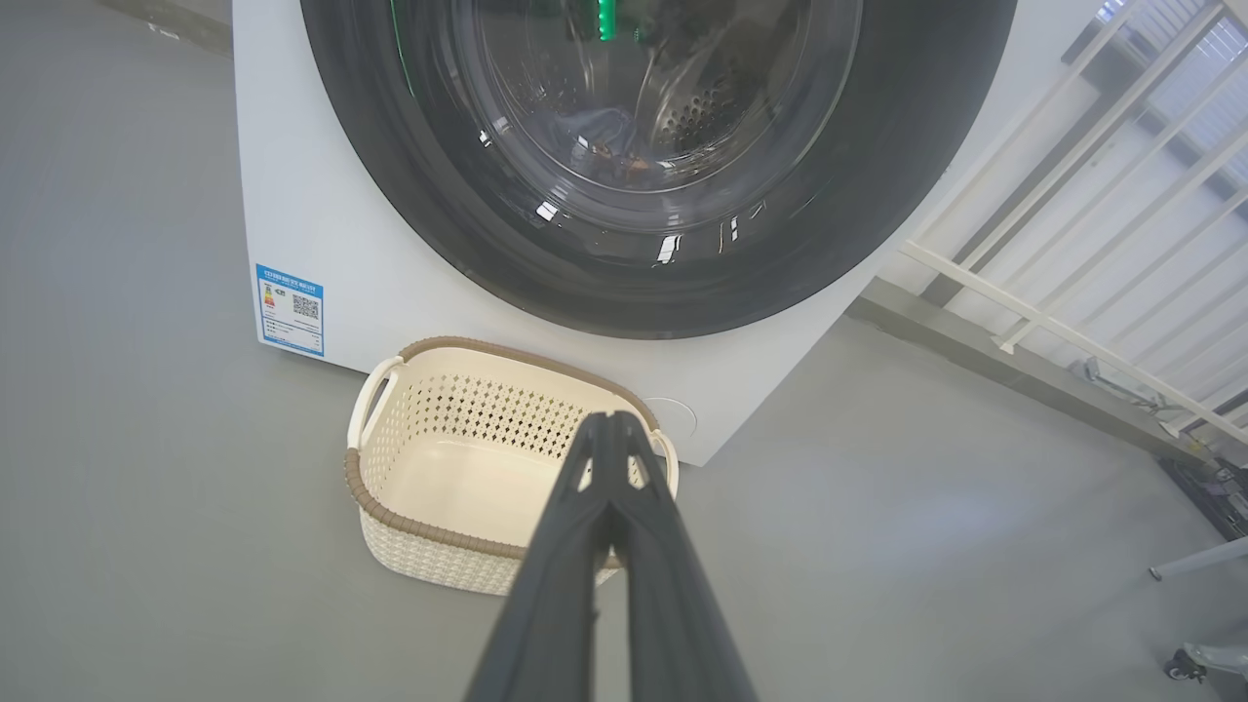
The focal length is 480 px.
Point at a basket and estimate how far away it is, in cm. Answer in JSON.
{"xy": [459, 459], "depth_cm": 54.4}
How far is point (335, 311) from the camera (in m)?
0.492
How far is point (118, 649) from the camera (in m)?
0.317
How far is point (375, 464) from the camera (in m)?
0.434
